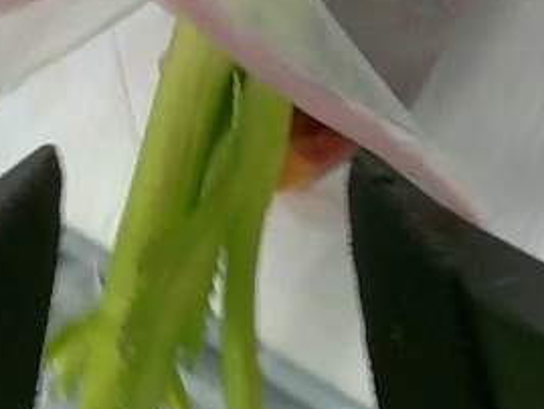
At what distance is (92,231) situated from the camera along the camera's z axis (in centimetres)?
36.7

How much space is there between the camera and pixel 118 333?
0.219 m

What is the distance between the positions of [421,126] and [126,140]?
0.449ft

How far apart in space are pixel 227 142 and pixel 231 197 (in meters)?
0.015

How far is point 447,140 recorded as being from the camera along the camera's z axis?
28.5 centimetres

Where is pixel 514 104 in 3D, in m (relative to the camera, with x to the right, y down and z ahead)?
(0.082, -0.034, 0.274)

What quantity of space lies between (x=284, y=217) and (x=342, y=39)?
0.074m

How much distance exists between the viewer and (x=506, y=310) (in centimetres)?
7.7

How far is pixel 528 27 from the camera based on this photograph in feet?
0.883

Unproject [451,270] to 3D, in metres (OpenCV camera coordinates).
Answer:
(0.020, 0.007, 0.092)

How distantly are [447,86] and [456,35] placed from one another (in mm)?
18

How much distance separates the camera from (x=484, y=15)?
275mm

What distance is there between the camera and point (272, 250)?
1.058 feet

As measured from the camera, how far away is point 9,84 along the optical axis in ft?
1.271

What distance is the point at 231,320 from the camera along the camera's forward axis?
0.220 meters

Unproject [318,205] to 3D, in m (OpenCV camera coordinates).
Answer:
(0.017, 0.000, 0.311)

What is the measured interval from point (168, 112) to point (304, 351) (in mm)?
138
